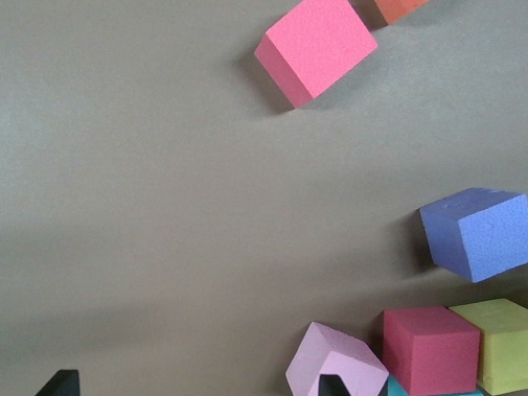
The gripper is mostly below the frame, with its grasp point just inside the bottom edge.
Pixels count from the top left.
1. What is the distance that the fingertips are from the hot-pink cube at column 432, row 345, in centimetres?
About 26.6 centimetres.
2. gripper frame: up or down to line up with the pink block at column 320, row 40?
Up.
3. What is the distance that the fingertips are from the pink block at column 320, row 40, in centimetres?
About 25.5 centimetres.
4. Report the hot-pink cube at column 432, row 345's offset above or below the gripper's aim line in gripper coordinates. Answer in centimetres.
Down 4.5 centimetres.
